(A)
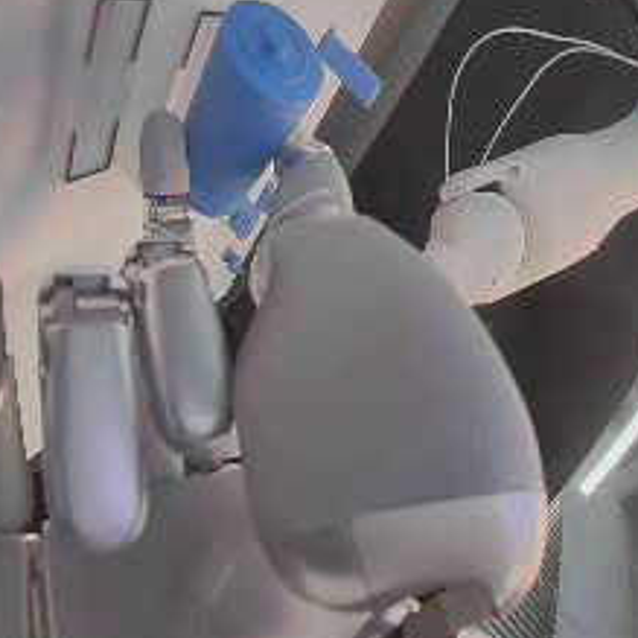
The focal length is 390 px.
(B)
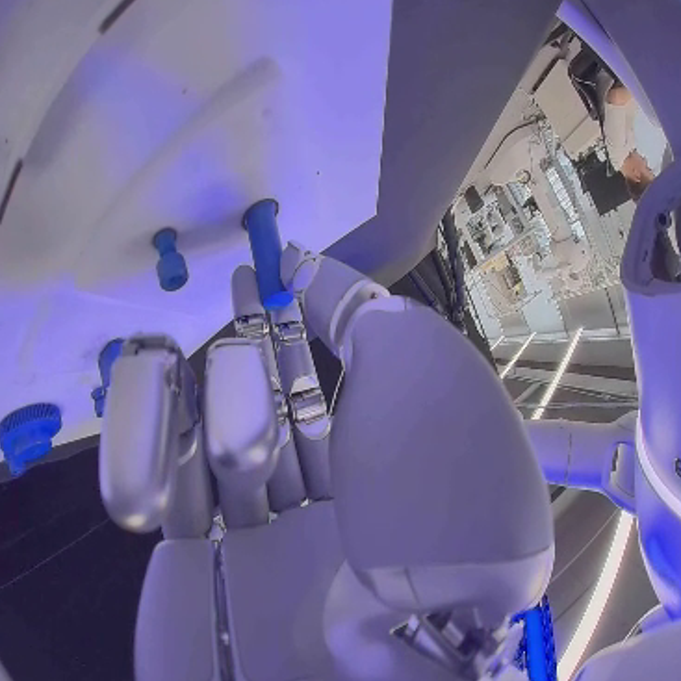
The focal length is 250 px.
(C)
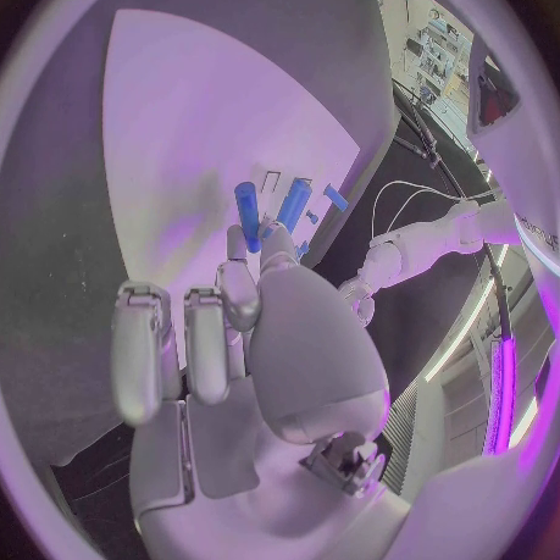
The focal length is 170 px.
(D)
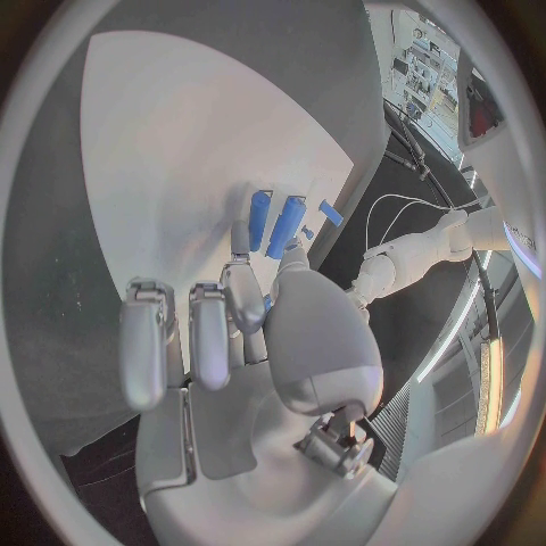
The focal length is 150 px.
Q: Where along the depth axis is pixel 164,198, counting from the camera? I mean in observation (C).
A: 83mm
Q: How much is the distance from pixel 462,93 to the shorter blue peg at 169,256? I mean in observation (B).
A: 194mm
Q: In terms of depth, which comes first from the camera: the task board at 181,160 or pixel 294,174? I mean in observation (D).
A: the task board at 181,160
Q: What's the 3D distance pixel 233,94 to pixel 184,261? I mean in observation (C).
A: 114mm
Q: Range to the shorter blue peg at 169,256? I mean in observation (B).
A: 90mm
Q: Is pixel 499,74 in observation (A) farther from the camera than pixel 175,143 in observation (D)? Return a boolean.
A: true
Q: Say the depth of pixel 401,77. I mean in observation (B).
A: 99mm
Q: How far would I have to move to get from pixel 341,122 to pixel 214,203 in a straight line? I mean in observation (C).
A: 191mm
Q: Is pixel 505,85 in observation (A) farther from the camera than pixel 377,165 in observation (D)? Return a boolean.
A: true
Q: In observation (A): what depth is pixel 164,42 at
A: 101mm
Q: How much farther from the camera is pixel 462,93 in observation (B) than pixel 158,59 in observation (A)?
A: 24mm
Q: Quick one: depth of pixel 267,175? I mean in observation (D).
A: 129mm
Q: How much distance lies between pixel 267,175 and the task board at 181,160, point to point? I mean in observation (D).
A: 78mm
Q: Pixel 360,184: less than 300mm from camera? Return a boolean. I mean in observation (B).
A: true
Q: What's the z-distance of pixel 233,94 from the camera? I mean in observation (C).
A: 73mm
